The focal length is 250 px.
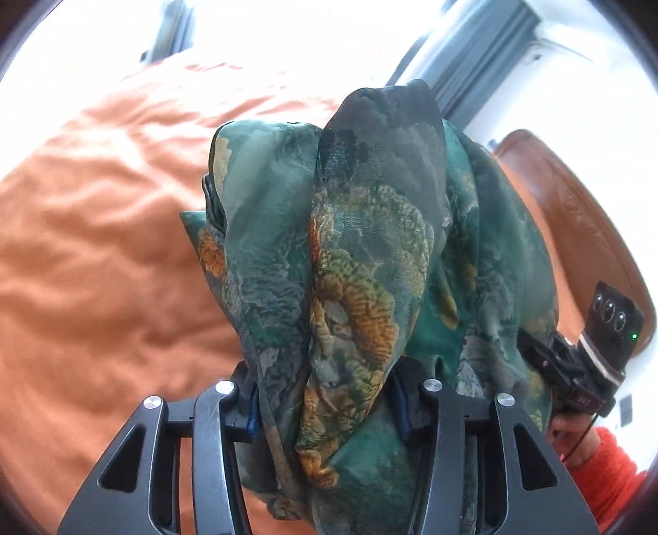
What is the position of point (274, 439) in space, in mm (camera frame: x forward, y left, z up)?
(75, 19, -59)

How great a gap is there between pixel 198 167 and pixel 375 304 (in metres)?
0.277

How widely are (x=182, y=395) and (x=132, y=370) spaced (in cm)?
4.0

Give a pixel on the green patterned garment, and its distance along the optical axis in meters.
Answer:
(370, 255), 0.075 meters

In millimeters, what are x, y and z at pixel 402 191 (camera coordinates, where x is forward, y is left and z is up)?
(78, -25, 27)

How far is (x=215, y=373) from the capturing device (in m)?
0.157

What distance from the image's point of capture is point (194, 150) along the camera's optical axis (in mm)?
268

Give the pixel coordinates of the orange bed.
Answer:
(103,247)

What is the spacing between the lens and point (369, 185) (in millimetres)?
78

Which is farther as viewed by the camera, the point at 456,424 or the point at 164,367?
the point at 164,367

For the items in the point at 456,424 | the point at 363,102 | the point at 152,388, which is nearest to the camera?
the point at 456,424

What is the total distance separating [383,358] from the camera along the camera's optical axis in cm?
7.5

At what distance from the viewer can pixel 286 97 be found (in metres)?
0.504

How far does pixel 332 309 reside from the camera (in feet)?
0.252

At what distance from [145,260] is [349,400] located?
189 mm

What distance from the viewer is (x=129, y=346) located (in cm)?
13.2

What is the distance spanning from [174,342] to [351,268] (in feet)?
0.489

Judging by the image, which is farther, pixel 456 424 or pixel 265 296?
pixel 265 296

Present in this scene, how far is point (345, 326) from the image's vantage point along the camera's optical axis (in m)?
0.076
